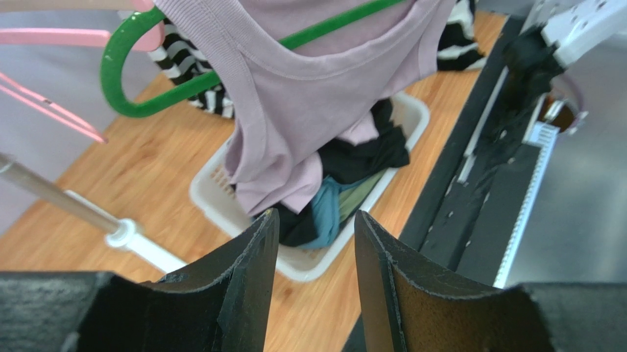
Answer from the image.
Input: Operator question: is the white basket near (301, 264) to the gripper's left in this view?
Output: Yep.
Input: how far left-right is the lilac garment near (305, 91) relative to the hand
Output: Left: 0.5 in.
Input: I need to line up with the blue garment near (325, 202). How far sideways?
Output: Right: 0.4 in.
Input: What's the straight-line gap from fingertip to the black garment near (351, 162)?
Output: 12.2 in.
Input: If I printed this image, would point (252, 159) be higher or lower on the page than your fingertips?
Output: Higher.
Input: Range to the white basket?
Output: 17.6 in.
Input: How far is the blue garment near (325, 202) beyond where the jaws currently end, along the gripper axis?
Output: 7.7 in.
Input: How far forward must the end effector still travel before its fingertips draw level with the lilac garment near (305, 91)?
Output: 7.3 in.
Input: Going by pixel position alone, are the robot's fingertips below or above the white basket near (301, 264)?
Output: Above.
